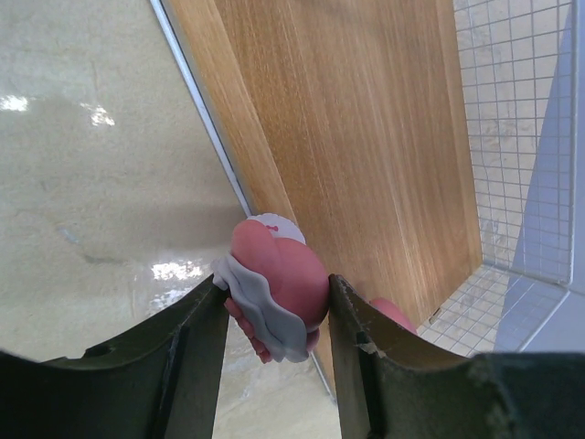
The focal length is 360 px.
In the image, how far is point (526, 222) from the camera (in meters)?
0.289

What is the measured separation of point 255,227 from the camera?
133mm

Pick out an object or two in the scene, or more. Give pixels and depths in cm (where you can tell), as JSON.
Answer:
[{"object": "tall white wire-frame shelf", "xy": [568, 174]}, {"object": "mottled beige worktop", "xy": [83, 183], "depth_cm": 15.4}, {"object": "white frilled collar", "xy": [264, 302], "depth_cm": 12.5}]

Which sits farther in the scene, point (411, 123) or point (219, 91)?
point (411, 123)

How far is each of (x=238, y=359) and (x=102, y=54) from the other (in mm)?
176

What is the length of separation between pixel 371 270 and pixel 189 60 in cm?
17.1

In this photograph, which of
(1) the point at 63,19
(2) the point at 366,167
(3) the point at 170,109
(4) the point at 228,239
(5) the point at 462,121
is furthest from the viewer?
(5) the point at 462,121

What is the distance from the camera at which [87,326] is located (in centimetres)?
16.7

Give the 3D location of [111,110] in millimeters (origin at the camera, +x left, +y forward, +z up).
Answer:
(81, 154, 49)

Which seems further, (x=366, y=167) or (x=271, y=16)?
(x=366, y=167)

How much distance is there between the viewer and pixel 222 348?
0.129 metres

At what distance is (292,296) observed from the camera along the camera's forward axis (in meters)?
0.128

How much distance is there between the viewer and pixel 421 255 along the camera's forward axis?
27.9cm

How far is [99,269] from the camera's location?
0.540 feet

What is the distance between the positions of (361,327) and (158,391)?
0.156ft

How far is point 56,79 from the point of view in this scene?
14.1 cm

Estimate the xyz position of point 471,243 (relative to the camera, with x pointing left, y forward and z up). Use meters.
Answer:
(-0.156, 0.320, -0.019)

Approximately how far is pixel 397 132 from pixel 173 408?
208mm
